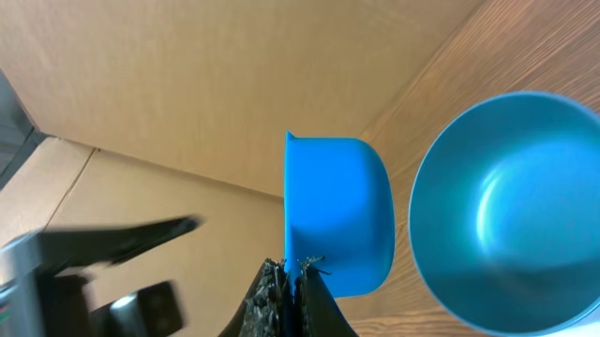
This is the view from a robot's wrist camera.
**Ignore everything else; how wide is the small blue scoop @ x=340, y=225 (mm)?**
about 44 mm

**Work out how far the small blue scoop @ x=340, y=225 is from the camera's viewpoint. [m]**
about 0.12 m

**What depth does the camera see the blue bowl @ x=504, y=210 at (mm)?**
about 267 mm

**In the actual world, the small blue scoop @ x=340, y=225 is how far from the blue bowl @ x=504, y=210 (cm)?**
about 22 cm

